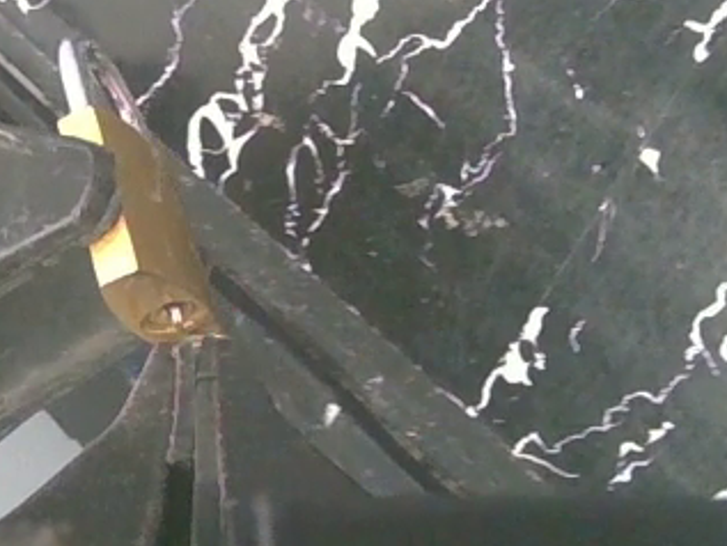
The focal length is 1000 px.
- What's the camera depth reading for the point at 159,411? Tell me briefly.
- 11.1cm from the camera.
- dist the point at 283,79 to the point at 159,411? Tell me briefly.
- Just about 23.3cm.
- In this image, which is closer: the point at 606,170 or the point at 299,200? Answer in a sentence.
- The point at 606,170 is nearer.
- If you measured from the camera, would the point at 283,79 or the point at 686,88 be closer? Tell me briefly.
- The point at 686,88.
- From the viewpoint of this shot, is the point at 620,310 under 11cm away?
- No
